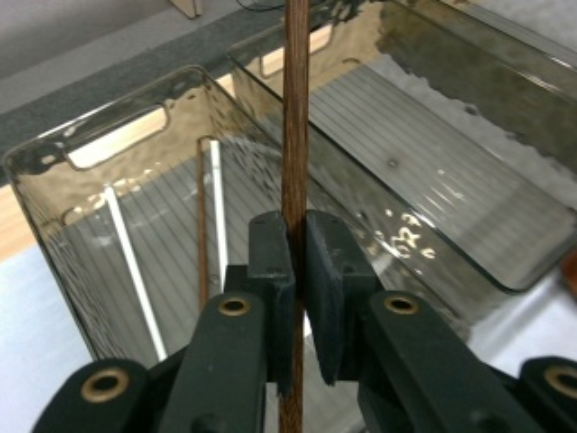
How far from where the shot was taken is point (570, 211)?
1.039 feet

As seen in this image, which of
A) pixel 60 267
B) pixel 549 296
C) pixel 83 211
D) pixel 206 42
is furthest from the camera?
pixel 206 42

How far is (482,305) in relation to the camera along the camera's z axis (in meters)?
0.219

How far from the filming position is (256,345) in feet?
0.189

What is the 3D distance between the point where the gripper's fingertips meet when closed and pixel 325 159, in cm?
16.6

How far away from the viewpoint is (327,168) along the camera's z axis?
0.900ft

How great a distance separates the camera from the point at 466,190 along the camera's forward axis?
32.6cm

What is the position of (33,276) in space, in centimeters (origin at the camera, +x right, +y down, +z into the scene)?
(-19.3, 4.6, 28.2)

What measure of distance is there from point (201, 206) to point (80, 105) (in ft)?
4.344

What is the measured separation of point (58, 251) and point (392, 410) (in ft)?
0.763

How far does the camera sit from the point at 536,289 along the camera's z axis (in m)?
0.283

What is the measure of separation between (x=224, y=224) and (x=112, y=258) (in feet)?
0.290

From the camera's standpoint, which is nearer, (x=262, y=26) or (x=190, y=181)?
(x=190, y=181)

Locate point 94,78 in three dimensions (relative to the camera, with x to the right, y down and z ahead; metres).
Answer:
(-0.747, -0.532, 1.452)

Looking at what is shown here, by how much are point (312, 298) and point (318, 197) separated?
21.8 centimetres

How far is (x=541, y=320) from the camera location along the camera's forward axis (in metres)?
0.272

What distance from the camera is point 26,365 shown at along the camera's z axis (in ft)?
0.810

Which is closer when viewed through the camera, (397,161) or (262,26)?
(397,161)

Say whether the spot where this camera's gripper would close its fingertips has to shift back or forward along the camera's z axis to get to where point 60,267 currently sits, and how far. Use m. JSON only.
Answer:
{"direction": "forward", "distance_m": 0.096}

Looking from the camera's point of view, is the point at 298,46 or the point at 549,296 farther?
the point at 549,296

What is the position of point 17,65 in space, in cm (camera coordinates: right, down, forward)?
(-109.9, -61.1, 149.9)

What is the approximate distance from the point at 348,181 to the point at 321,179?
31mm

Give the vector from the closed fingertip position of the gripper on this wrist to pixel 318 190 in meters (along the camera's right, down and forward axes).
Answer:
(0.020, -0.027, 0.185)

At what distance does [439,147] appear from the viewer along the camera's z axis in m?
0.351

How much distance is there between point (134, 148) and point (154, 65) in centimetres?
135.2

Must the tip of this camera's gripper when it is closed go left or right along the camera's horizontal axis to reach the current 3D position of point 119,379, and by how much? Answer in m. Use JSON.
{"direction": "left", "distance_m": 0.026}

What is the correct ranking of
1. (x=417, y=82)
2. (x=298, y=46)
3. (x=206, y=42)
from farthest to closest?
1. (x=206, y=42)
2. (x=417, y=82)
3. (x=298, y=46)
